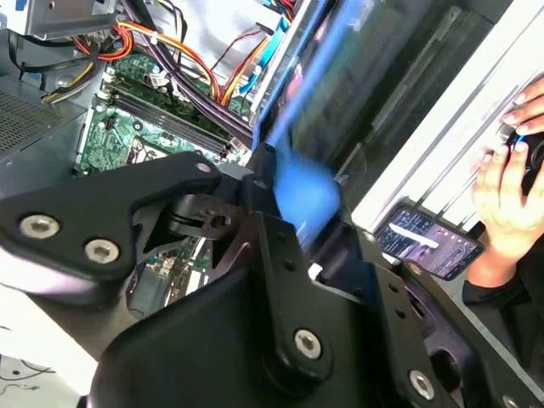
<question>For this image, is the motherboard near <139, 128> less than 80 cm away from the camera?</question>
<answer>Yep</answer>
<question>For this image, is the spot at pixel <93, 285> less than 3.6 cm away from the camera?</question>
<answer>Nope</answer>
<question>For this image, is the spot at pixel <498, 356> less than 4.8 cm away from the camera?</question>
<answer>Nope</answer>
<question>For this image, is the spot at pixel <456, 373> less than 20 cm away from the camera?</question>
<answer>Yep</answer>
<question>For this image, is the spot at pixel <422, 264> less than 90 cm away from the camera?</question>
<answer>Yep</answer>
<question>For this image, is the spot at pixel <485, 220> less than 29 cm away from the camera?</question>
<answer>Nope</answer>
